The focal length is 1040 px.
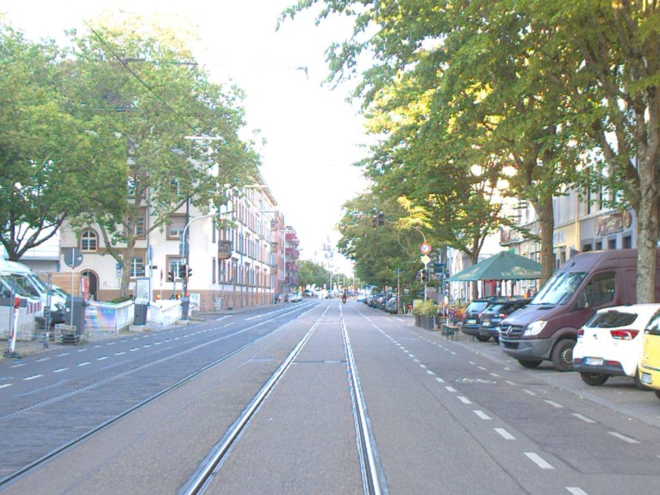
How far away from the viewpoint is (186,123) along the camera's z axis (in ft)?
233

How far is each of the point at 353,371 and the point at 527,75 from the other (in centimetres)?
697

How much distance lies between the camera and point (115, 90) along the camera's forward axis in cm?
7312

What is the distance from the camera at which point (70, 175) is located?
49.0 metres

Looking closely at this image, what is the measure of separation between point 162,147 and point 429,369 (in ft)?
168

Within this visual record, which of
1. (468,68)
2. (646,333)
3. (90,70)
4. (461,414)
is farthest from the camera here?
(90,70)

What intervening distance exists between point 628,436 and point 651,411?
9.79ft

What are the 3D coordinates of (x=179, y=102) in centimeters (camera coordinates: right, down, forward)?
(-1013, -929, 7084)

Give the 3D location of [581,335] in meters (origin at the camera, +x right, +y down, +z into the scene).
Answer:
(4.60, 1.52, 18.81)

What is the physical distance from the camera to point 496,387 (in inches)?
722

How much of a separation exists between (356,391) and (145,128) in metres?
56.8

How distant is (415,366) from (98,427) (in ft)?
39.0

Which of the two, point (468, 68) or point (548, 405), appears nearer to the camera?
point (548, 405)

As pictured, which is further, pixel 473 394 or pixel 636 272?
pixel 636 272

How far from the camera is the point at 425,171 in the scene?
47524 millimetres

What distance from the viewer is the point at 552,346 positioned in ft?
73.5

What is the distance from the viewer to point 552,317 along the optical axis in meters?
22.4

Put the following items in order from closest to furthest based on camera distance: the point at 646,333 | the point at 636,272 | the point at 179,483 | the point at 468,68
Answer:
1. the point at 179,483
2. the point at 646,333
3. the point at 636,272
4. the point at 468,68

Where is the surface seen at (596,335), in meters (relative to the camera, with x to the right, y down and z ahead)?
(4.78, 1.50, 18.45)

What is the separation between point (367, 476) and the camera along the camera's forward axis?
8795 mm

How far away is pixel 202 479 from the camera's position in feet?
28.0

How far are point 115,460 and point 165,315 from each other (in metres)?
43.6

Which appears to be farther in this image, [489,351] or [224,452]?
[489,351]
